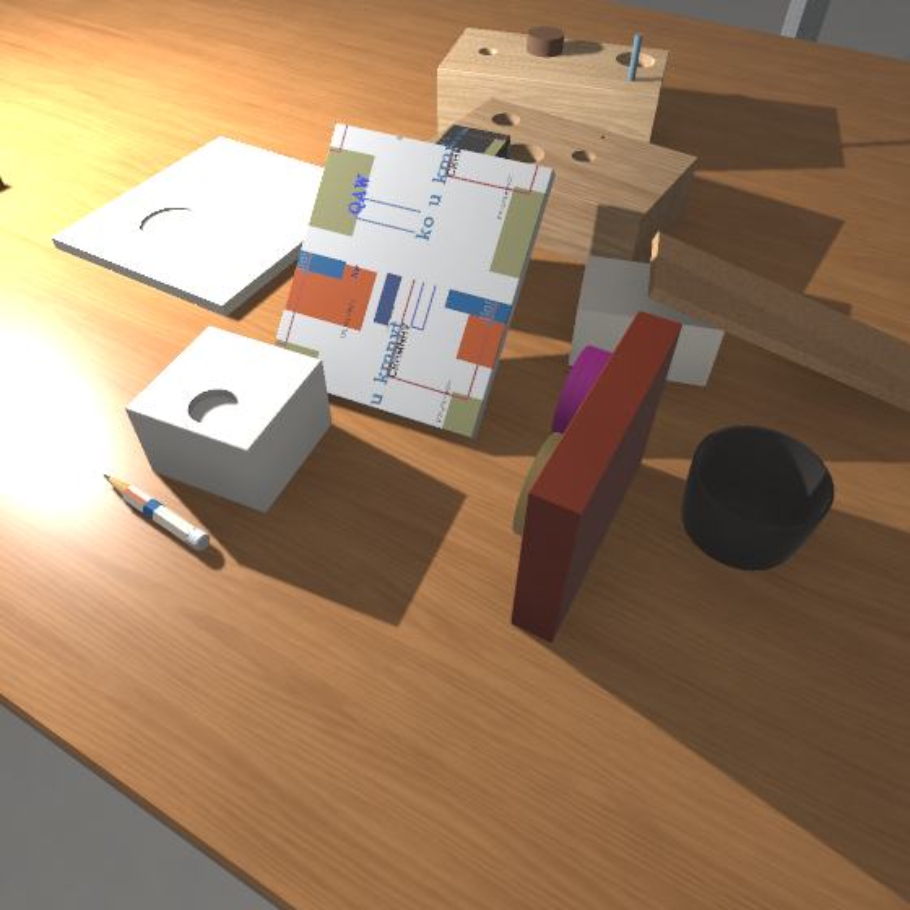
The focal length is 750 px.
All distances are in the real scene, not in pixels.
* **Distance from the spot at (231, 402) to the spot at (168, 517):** 74 millimetres
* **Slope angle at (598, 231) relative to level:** 90 deg
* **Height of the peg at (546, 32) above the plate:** 16 millimetres
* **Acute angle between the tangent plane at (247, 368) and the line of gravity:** 90 deg
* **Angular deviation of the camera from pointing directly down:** 42 deg
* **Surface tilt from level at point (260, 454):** 90 deg
